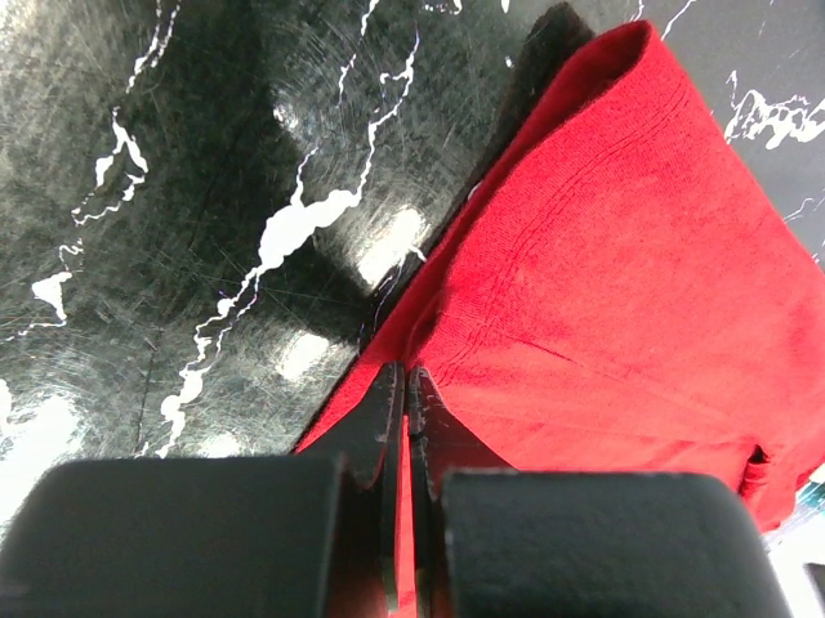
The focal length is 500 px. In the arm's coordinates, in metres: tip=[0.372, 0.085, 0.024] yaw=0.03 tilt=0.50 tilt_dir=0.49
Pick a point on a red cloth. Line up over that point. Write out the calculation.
Red cloth: at (620, 295)
Spot straight below the gripper: (394, 358)
Error right in the image ≈ 0.092 m
Error up in the image ≈ -0.002 m
Image right, in the arm's axes = (cos(yaw), sin(yaw)) = (cos(0.03), sin(0.03)) = (1.000, 0.030)
Image up, in the arm's axes = (-sin(yaw), cos(yaw)) = (-0.030, 1.000)
Move = error right · image right + error up · image up = 0.092 · (1.000, 0.030) + (-0.002) · (-0.030, 1.000) = (0.092, 0.001) m
Goal = tip + move = (0.372, 0.085) + (0.092, 0.001) = (0.464, 0.086) m
Distance to move = √(0.092² + 0.001²) = 0.092 m
Already lined up (within 0.02 m)? 0.092 ≥ 0.02, so no
